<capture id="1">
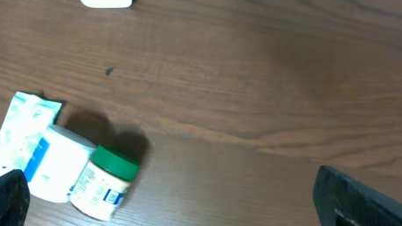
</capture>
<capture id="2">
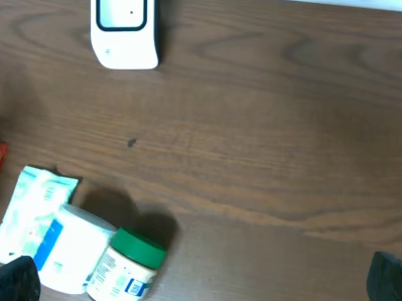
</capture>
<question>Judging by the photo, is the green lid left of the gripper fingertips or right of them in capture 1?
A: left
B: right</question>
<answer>A</answer>
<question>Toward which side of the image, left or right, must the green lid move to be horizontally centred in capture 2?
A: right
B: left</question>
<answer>A</answer>
